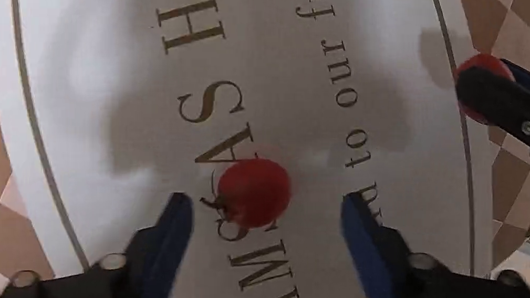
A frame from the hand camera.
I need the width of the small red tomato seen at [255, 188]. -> ~0.030 metres
